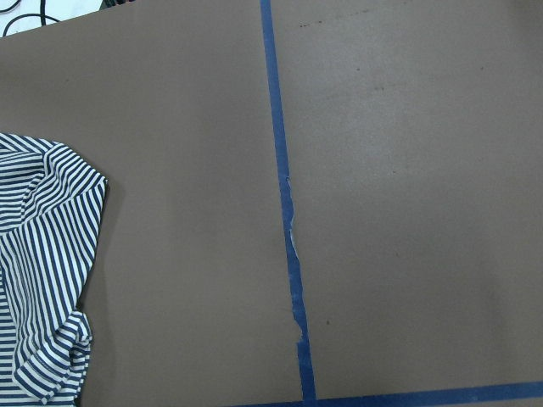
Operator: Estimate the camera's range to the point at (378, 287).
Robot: The depth is 0.297 m.
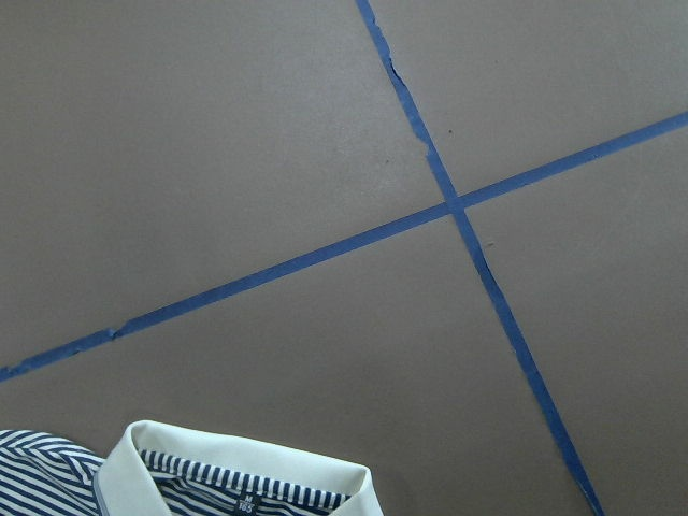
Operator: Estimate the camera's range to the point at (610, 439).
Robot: The depth is 0.323 m.
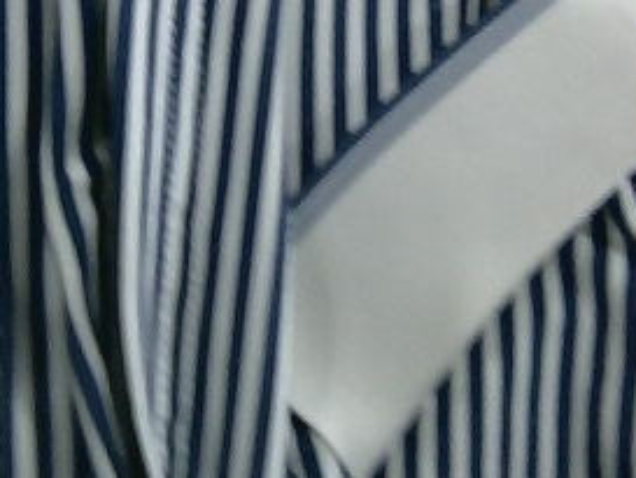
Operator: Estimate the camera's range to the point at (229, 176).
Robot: The depth is 0.214 m.
